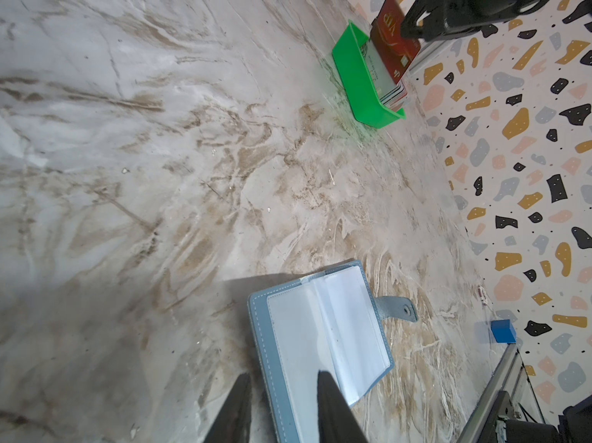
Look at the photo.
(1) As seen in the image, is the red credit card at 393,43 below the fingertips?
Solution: No
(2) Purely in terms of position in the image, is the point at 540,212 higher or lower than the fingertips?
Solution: Higher
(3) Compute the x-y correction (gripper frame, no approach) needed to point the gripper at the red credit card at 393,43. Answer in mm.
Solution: Right 149 mm / up 152 mm
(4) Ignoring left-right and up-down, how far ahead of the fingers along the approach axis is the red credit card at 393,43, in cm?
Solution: 36.8 cm
